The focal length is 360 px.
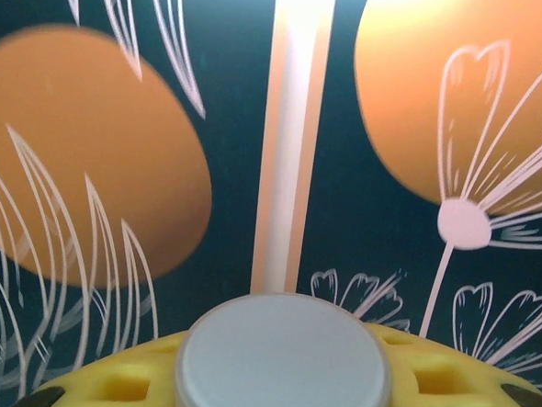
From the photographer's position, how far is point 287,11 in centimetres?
26.9

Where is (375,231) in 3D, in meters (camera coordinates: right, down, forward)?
(0.092, 0.025, 0.320)

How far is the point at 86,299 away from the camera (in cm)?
35.3

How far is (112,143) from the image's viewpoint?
304mm

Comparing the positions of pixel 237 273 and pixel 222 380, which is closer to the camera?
pixel 222 380

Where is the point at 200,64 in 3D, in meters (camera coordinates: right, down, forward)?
(-0.054, -0.107, 0.282)

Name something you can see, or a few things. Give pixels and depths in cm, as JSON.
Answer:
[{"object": "white-capped bottle", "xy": [282, 356], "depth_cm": 7.2}]

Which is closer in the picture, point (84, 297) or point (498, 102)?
point (498, 102)

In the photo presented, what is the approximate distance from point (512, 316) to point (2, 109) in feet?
1.613

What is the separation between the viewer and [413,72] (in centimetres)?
27.8

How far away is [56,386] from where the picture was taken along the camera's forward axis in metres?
0.065

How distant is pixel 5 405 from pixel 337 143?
27.1 centimetres

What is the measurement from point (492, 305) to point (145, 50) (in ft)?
1.240

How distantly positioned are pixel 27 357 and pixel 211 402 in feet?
1.394

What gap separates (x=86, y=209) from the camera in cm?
32.3

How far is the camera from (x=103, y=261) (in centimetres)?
33.9

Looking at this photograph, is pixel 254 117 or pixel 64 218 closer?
pixel 254 117

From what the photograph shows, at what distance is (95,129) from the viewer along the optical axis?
0.301 metres
